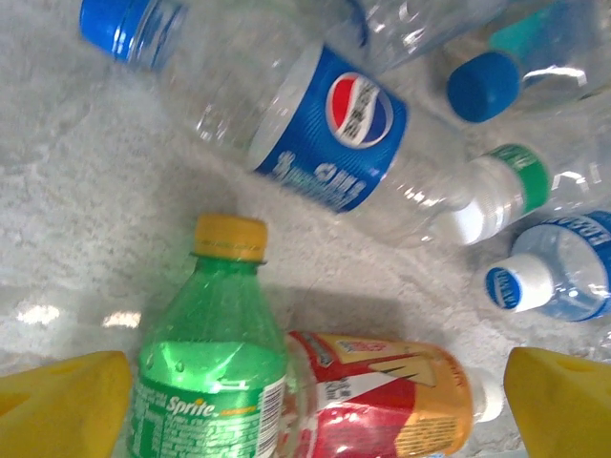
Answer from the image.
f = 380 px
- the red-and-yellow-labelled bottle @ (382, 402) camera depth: 15.8 centimetres
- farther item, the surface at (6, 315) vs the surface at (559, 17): the surface at (559, 17)
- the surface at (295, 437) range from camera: 15.2 centimetres
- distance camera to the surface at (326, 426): 14.8 centimetres
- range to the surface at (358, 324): 21.6 centimetres
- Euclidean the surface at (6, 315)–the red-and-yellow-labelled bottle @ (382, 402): 15.8 centimetres
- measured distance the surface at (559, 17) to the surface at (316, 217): 14.8 centimetres
